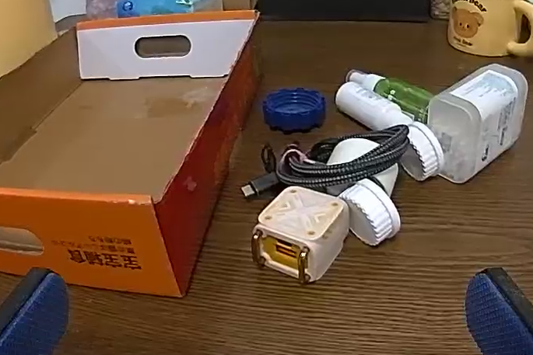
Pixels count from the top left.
Q1. In the camera view, which way is the yellow mug from the cream cube-shaped gadget: left or right?
1) left
2) right
A1. 2

Q2. Seen from the camera, does the yellow mug have to move closer or farther to get over to the cream cube-shaped gadget?
1) closer
2) farther
A2. 1

Q3. Given a maximum jaw aperture of 0.8 inches, is the cream cube-shaped gadget narrow enough to be grasped between the jaws?
1) Yes
2) No
A3. 2

Q4. In the image, does the yellow mug appear up or down from the cream cube-shaped gadget?
1) up
2) down
A4. 1

